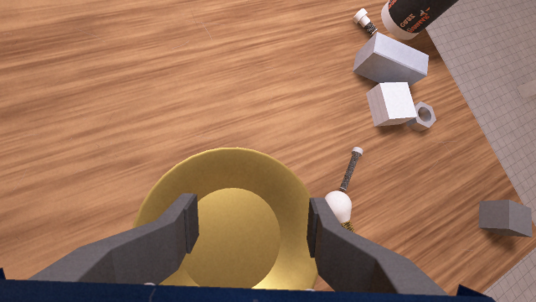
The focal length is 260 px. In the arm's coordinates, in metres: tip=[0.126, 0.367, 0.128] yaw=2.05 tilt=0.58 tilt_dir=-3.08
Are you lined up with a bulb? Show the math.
Bulb: at (341, 208)
Spot straight below the gripper: (225, 216)
Gap right in the image: about 0.113 m
Gap up in the image: about 0.011 m
Image right, in the arm's axes = (cos(yaw), sin(yaw)) = (cos(2.05), sin(2.05)) = (-0.461, 0.887)
Image up, in the arm's axes = (-sin(yaw), cos(yaw)) = (-0.887, -0.461)
Move = gap right * image right + gap up * image up = 0.113 * (-0.461, 0.887) + 0.011 * (-0.887, -0.461) = (-0.062, 0.095) m
Goal = tip + move = (0.126, 0.367) + (-0.062, 0.095) = (0.064, 0.462) m
Distance to move = sqrt((-0.062)^2 + 0.095^2) = 0.113 m
Lined up (within 0.02 m)? 0.113 >= 0.02, so no
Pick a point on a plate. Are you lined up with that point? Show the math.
Plate: at (239, 221)
Spot straight below the gripper: (225, 216)
Gap right in the image: about 0.013 m
Gap up in the image: about -0.005 m
Image right, in the arm's axes = (cos(yaw), sin(yaw)) = (cos(2.05), sin(2.05)) = (-0.461, 0.887)
Image up, in the arm's axes = (-sin(yaw), cos(yaw)) = (-0.887, -0.461)
Move = gap right * image right + gap up * image up = 0.013 * (-0.461, 0.887) + (-0.005) * (-0.887, -0.461) = (-0.002, 0.014) m
Goal = tip + move = (0.126, 0.367) + (-0.002, 0.014) = (0.124, 0.381) m
Distance to move = sqrt((-0.002)^2 + 0.014^2) = 0.014 m
Lined up (within 0.02 m)? 0.014 < 0.02, so yes
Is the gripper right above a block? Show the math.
Block: at (391, 104)
Spot straight below the gripper: (225, 216)
Gap right in the image: about 0.185 m
Gap up in the image: about 0.136 m
Image right, in the arm's axes = (cos(yaw), sin(yaw)) = (cos(2.05), sin(2.05)) = (-0.461, 0.887)
Image up, in the arm's axes = (-sin(yaw), cos(yaw)) = (-0.887, -0.461)
Move = gap right * image right + gap up * image up = 0.185 * (-0.461, 0.887) + 0.136 * (-0.887, -0.461) = (-0.206, 0.101) m
Goal = tip + move = (0.126, 0.367) + (-0.206, 0.101) = (-0.080, 0.468) m
Distance to move = sqrt((-0.206)^2 + 0.101^2) = 0.229 m
Lined up (within 0.02 m)? 0.229 >= 0.02, so no
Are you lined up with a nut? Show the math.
Nut: at (424, 115)
Spot straight below the gripper: (225, 216)
Gap right in the image: about 0.254 m
Gap up in the image: about 0.140 m
Image right, in the arm's axes = (cos(yaw), sin(yaw)) = (cos(2.05), sin(2.05)) = (-0.461, 0.887)
Image up, in the arm's axes = (-sin(yaw), cos(yaw)) = (-0.887, -0.461)
Move = gap right * image right + gap up * image up = 0.254 * (-0.461, 0.887) + 0.140 * (-0.887, -0.461) = (-0.241, 0.161) m
Goal = tip + move = (0.126, 0.367) + (-0.241, 0.161) = (-0.115, 0.528) m
Distance to move = sqrt((-0.241)^2 + 0.161^2) = 0.290 m
Lined up (within 0.02 m)? 0.290 >= 0.02, so no
